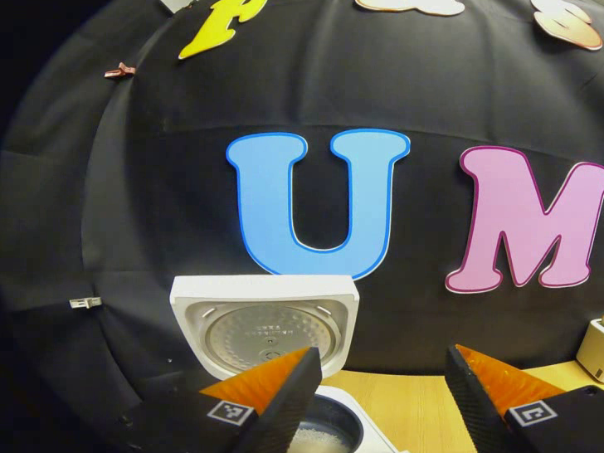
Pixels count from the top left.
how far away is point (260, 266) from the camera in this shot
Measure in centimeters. Depth: 52.5 cm.
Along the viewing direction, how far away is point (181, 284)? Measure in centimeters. I'd estimate 29.6 cm.
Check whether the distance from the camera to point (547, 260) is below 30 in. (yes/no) Yes.
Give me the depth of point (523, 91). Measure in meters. Looks like 0.295 m.
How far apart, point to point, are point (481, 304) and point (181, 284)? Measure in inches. Around 20.4 in, point to point.
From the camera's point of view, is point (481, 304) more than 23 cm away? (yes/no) Yes.
